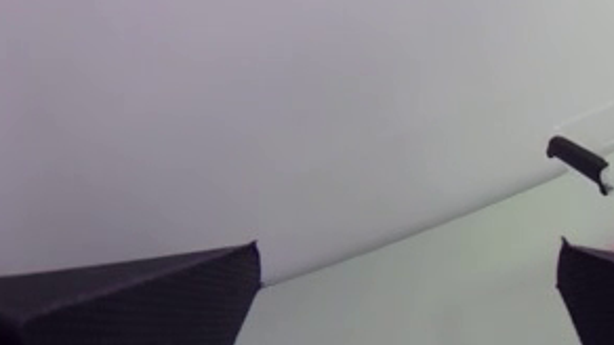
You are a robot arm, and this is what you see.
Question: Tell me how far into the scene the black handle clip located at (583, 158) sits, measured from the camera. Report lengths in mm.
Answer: approximately 342 millimeters

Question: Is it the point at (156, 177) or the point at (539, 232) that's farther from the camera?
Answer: the point at (156, 177)

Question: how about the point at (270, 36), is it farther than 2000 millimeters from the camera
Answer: no

